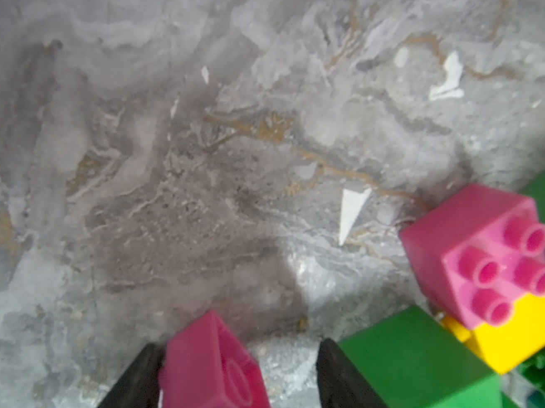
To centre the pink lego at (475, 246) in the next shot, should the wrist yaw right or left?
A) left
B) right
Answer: B
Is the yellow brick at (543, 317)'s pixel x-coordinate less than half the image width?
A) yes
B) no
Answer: B
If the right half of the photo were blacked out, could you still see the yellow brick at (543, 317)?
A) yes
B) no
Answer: B
